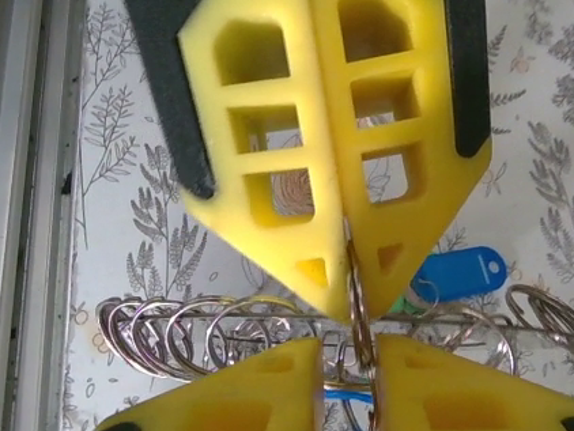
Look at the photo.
Q1. In 3D, how far are the fingertips from the blue tag? Use cm. Answer in a sentence.
A1. Measured from the fingertips, the blue tag is 16.4 cm away.

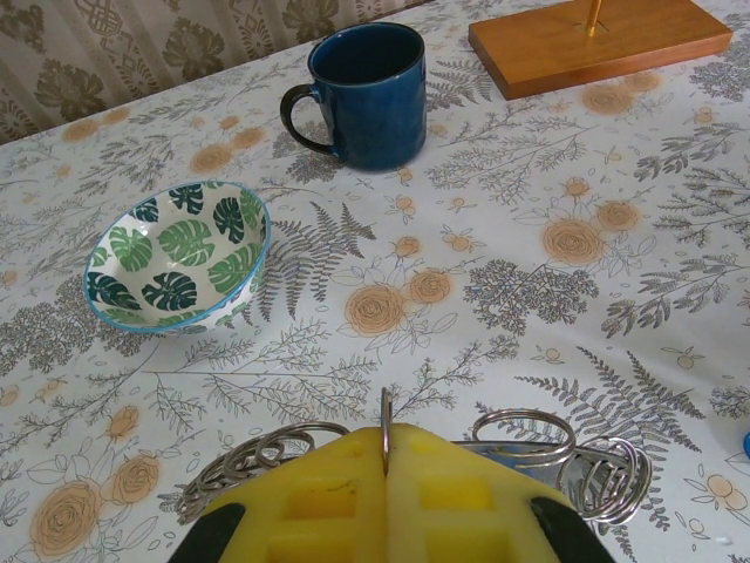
Q2. In 3D, how far are the fingertips from the leaf-patterned bowl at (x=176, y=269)? Use cm. Answer in a sentence.
A2. Measured from the fingertips, the leaf-patterned bowl is 29.2 cm away.

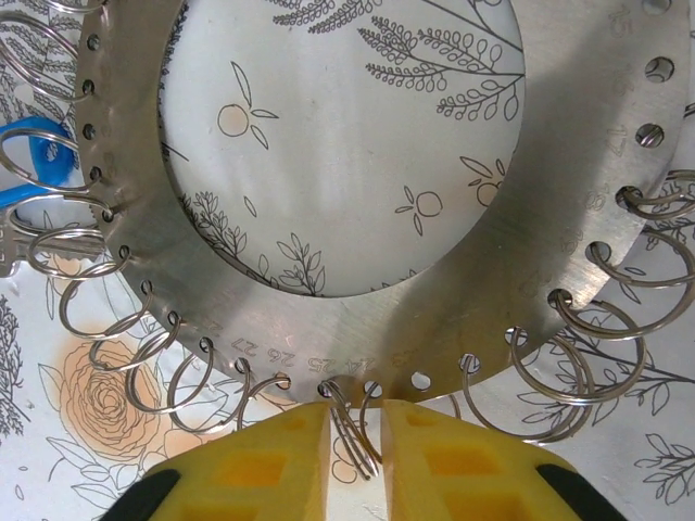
Q3. In 3D, how far are the fingertips from the silver key? Use cm. Answer in a sentence.
A3. Measured from the fingertips, the silver key is 11.5 cm away.

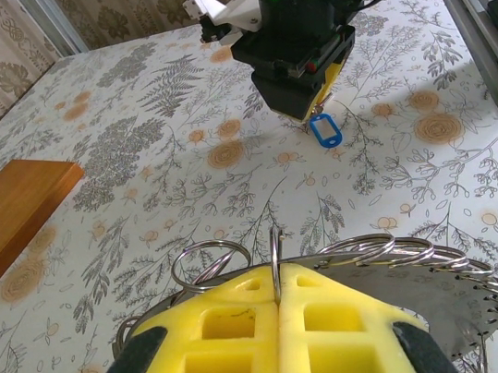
Q4. In 3D, how far are the fingertips from the blue tag? Use cm. Answer in a sentence.
A4. Measured from the fingertips, the blue tag is 26.2 cm away.

